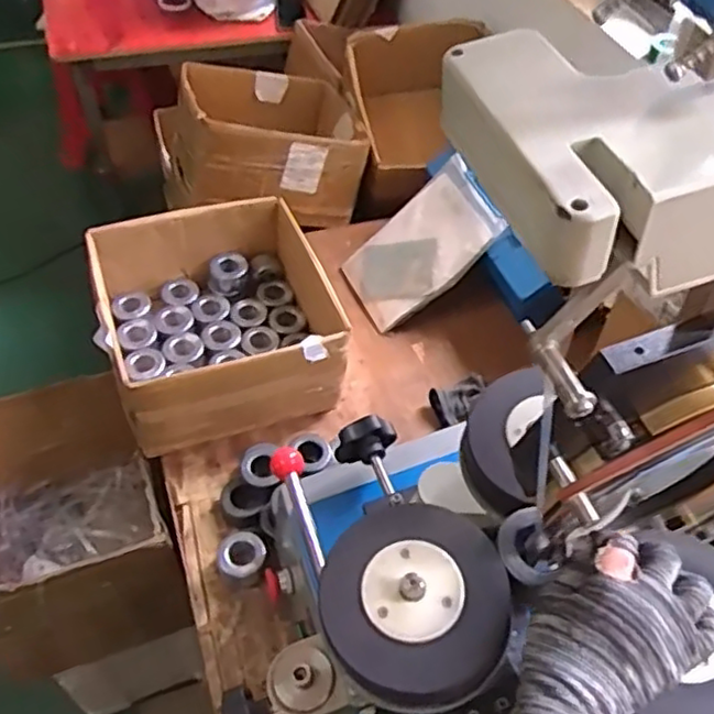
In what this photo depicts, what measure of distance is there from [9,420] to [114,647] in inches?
15.41

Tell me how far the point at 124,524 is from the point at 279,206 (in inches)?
22.50

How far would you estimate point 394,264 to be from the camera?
1223 mm

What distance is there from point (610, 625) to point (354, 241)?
3.261 ft

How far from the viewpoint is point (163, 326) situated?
1.121m

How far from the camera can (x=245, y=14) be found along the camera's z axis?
1.805 meters

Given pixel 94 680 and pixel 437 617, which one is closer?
pixel 437 617

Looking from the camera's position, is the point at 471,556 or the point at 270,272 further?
the point at 270,272

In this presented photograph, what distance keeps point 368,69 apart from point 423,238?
1.651 feet

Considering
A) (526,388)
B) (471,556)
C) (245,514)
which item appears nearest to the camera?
(471,556)

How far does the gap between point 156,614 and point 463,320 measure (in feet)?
2.209

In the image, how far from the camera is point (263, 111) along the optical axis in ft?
4.933

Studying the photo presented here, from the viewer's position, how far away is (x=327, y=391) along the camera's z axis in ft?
3.422

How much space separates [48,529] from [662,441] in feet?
3.273

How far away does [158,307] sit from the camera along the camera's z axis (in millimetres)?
1149

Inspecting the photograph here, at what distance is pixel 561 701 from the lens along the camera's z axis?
412 millimetres

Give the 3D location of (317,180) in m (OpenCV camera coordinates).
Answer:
(-0.072, -0.321, 1.290)

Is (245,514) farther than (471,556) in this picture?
Yes

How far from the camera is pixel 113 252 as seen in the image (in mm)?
1094

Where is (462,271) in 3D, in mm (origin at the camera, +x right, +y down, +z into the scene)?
(172, -140, 1157)

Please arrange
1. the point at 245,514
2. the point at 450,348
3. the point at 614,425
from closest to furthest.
the point at 614,425 → the point at 245,514 → the point at 450,348

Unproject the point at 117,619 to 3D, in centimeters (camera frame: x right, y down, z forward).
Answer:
(-35.4, 38.9, 104.4)

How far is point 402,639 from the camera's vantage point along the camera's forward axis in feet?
1.563
